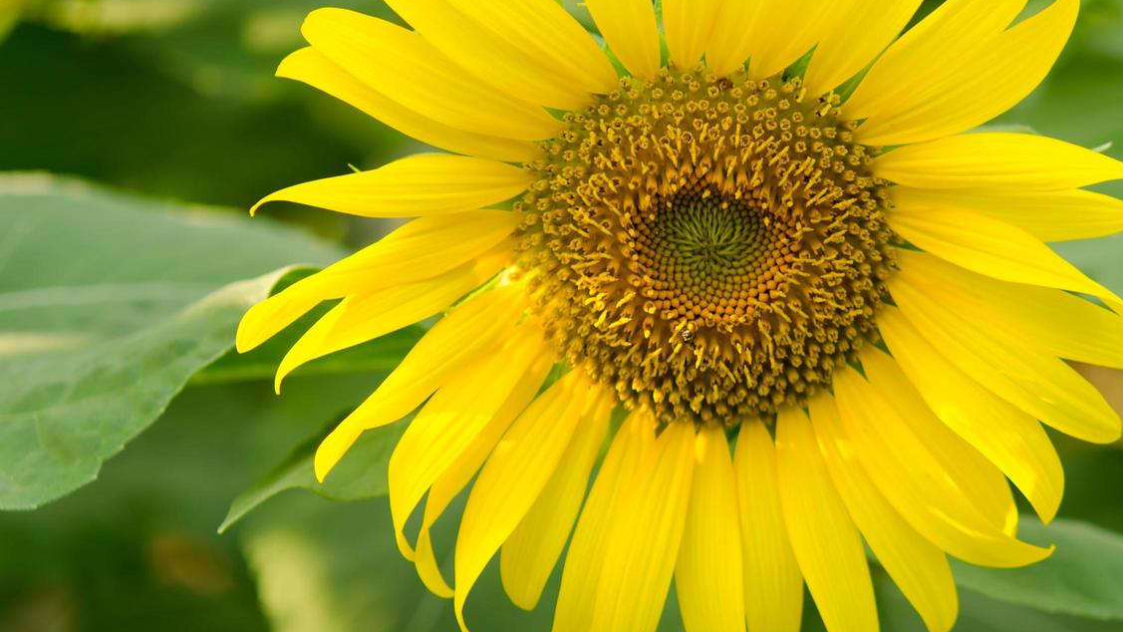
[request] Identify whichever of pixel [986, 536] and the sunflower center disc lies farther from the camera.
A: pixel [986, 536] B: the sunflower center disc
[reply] B
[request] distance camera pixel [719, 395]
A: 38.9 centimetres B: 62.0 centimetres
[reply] A
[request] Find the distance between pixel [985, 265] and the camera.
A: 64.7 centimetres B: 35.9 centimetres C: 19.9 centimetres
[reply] B
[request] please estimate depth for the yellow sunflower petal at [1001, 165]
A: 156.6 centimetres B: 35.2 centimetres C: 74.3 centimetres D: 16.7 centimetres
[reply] B
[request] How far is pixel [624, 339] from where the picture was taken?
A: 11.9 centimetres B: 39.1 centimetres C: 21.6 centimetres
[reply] B
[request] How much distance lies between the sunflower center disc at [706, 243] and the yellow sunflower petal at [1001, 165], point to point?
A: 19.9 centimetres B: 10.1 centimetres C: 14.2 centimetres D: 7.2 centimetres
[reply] D
